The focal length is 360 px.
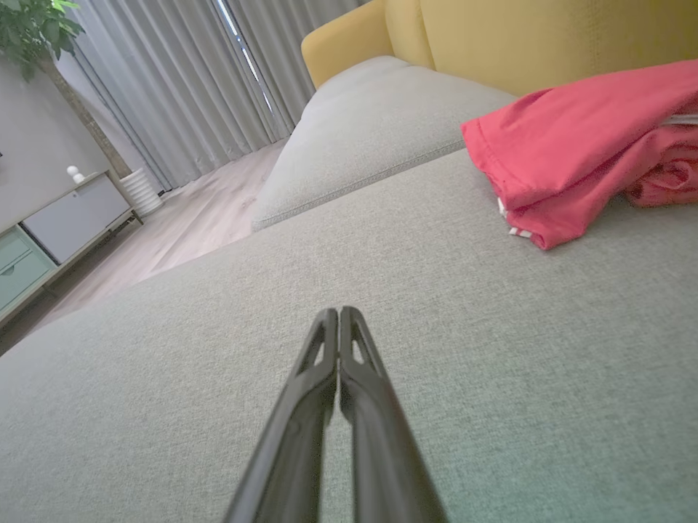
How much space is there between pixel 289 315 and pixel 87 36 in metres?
4.261

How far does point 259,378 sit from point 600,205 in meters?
0.230

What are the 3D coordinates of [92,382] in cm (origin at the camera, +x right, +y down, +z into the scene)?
(-22.6, 10.6, 29.5)

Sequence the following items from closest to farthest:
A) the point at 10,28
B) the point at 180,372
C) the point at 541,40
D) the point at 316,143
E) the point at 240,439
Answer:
the point at 240,439 < the point at 180,372 < the point at 541,40 < the point at 316,143 < the point at 10,28

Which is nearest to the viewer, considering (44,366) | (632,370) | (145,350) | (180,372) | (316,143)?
(632,370)

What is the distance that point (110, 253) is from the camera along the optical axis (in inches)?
99.81

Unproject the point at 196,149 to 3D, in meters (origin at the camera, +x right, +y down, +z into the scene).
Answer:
(-1.562, -1.141, 3.691)

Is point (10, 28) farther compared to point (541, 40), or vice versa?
point (10, 28)

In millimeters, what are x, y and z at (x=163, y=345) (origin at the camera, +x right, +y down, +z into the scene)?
(-160, 72, 297)

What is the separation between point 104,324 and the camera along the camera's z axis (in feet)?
1.313

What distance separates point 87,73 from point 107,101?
26.9 centimetres

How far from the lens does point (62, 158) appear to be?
276.7 cm

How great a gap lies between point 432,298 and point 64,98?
3968 mm

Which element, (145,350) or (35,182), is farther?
(35,182)

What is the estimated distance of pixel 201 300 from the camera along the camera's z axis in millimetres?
339

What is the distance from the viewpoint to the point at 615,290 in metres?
0.183

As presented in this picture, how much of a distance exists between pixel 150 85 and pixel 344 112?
3298 millimetres

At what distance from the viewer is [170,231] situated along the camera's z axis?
2.323m

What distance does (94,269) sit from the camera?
235.6 cm

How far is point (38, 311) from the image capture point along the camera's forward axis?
6.604ft

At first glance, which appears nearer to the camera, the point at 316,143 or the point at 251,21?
the point at 316,143

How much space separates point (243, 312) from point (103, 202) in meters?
2.911

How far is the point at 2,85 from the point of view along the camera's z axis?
2477mm
